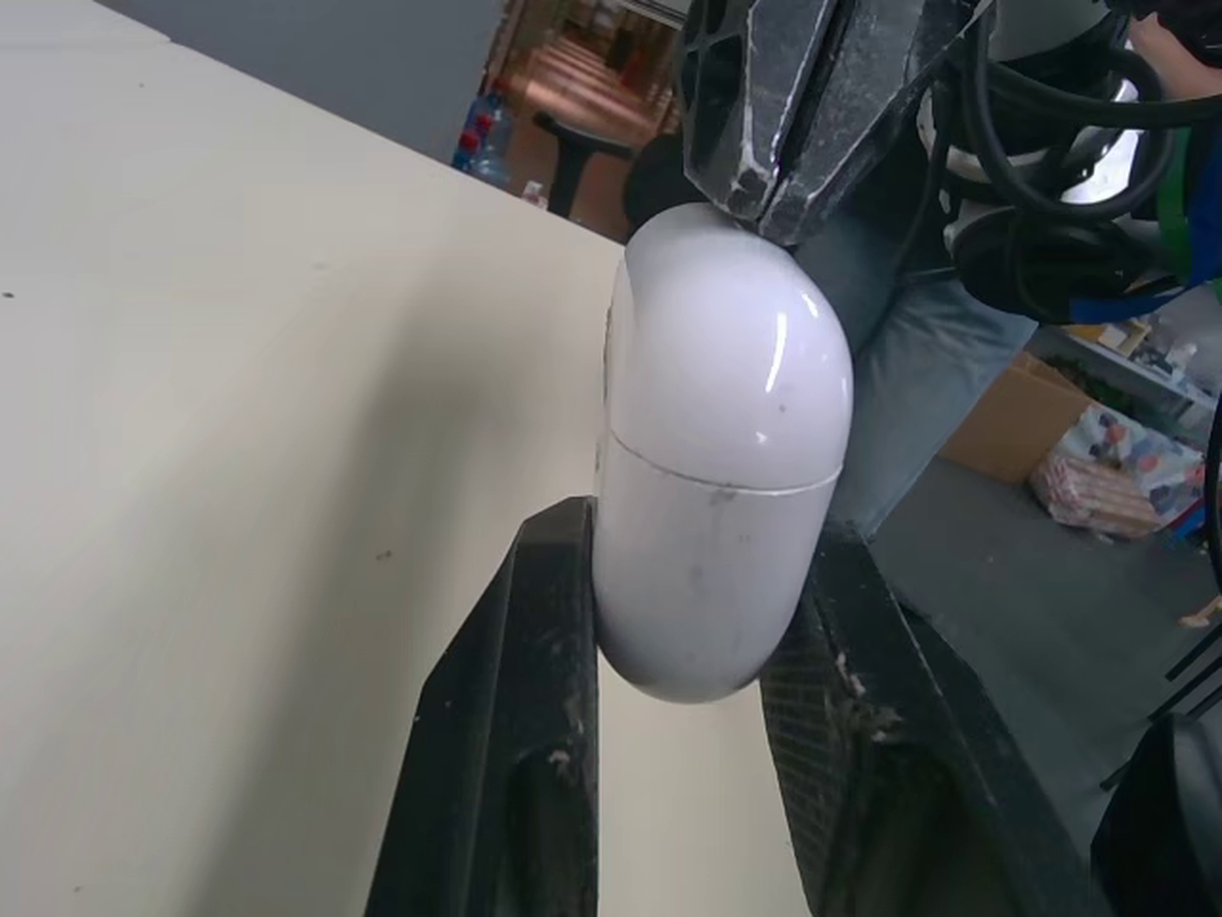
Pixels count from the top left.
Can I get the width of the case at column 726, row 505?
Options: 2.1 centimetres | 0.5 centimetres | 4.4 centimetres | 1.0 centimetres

2.1 centimetres

